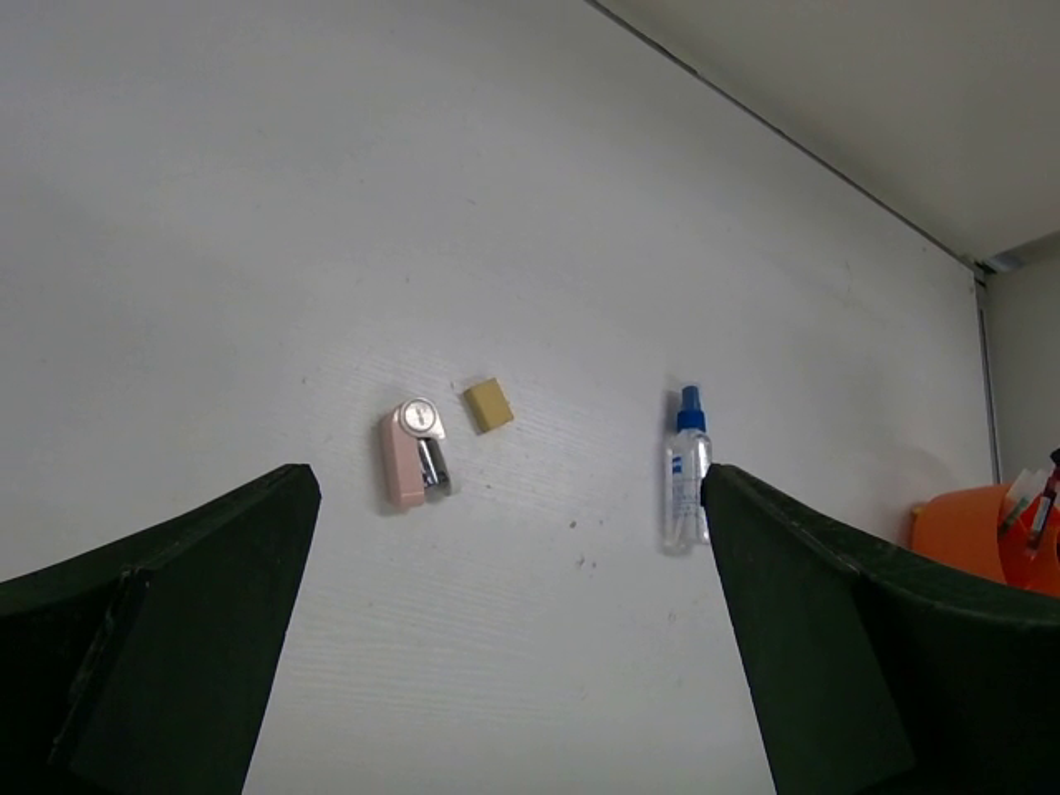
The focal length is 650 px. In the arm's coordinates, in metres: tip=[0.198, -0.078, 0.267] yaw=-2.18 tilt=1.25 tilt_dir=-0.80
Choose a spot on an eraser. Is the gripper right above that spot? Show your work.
Eraser: pixel (487, 401)
Where the gripper would land: (308, 560)
Error right in the image: about 0.106 m
Error up in the image: about 0.108 m
Image right, in the arm's axes = (cos(yaw), sin(yaw)) = (cos(-2.18), sin(-2.18)) = (-0.572, -0.820)
Image up, in the arm's axes = (-sin(yaw), cos(yaw)) = (0.820, -0.572)
Move = error right * image right + error up * image up = 0.106 * (-0.572, -0.820) + 0.108 * (0.820, -0.572) = (0.028, -0.149) m
Target = tip + move = (0.198, -0.078) + (0.028, -0.149) = (0.226, -0.227) m
Length of the move = sqrt(0.028^2 + (-0.149)^2) = 0.152 m
Lined up (within 0.02 m)? 0.152 >= 0.02, so no
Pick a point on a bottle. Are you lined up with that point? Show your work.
Bottle: pixel (683, 482)
Where the gripper would land: (308, 560)
Error right in the image: about 0.270 m
Error up in the image: about 0.065 m
Image right, in the arm's axes = (cos(yaw), sin(yaw)) = (cos(-2.18), sin(-2.18)) = (-0.572, -0.820)
Image up, in the arm's axes = (-sin(yaw), cos(yaw)) = (0.820, -0.572)
Move = error right * image right + error up * image up = 0.270 * (-0.572, -0.820) + 0.065 * (0.820, -0.572) = (-0.101, -0.259) m
Target = tip + move = (0.198, -0.078) + (-0.101, -0.259) = (0.097, -0.337) m
Length of the move = sqrt((-0.101)^2 + (-0.259)^2) = 0.278 m
Lined up (within 0.02 m)? 0.278 >= 0.02, so no
